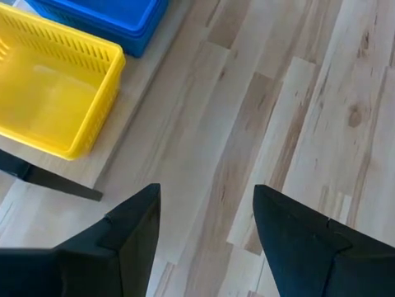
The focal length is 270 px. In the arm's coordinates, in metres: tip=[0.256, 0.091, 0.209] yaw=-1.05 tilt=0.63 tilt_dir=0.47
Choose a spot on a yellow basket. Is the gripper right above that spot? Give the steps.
Yellow basket: at (22, 92)
Going straight down, the gripper lands at: (190, 218)
Error right in the picture: about -0.196 m
Error up in the picture: about 0.140 m
Picture right, in the arm's axes = (cos(yaw), sin(yaw)) = (cos(-1.05), sin(-1.05)) = (0.498, -0.867)
Picture up, in the arm's axes = (-sin(yaw), cos(yaw)) = (0.867, 0.498)
Move = error right * picture right + error up * picture up = -0.196 * (0.498, -0.867) + 0.140 * (0.867, 0.498) = (0.024, 0.240) m
Target = tip + move = (0.256, 0.091) + (0.024, 0.240) = (0.280, 0.331) m
Distance to move = sqrt(0.024^2 + 0.240^2) = 0.241 m
Lined up (within 0.02 m)? 0.241 >= 0.02, so no
